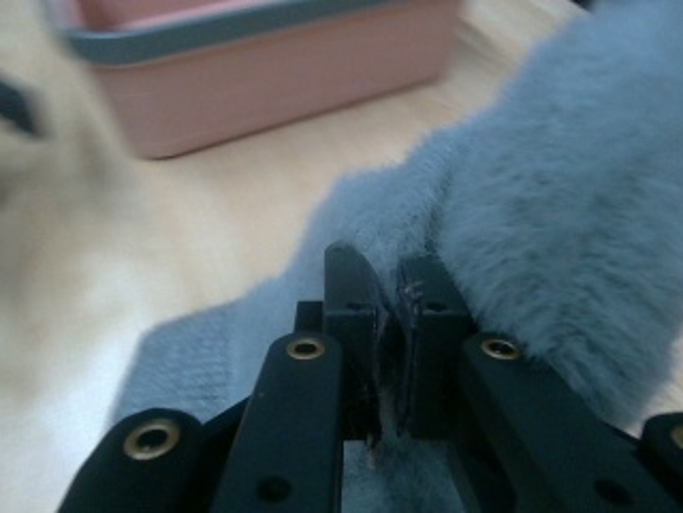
- Estimate the camera's range to the surface at <165, 287>. Use inches. Number only.
= 9.7
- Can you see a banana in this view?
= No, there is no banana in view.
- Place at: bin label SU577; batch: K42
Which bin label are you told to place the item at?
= Bin label SU577
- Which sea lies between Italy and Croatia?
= The Adriatic Sea lies between Italy and Croatia.
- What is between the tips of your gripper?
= A fuzzy blue-grey piece of fabric that looks like a sock is between the gripper tips.
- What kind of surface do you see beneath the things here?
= They are on a light-coloured surface that looks like wood.
